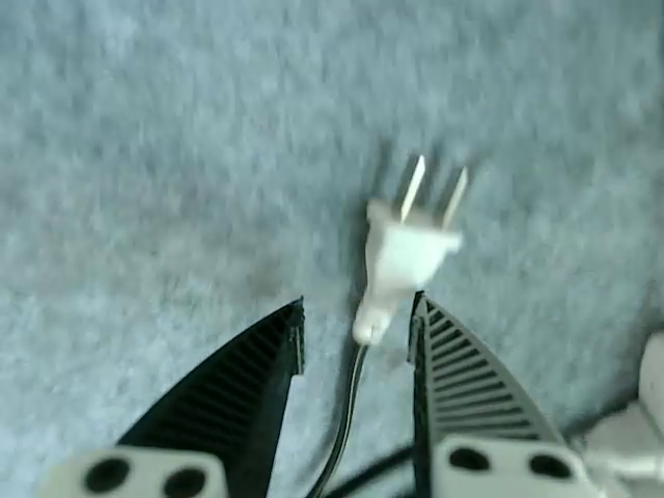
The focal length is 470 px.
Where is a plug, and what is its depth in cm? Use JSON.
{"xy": [409, 244], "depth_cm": 11.9}
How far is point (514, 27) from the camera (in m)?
0.110
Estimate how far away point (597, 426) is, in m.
0.176
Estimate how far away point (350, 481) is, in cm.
17.2
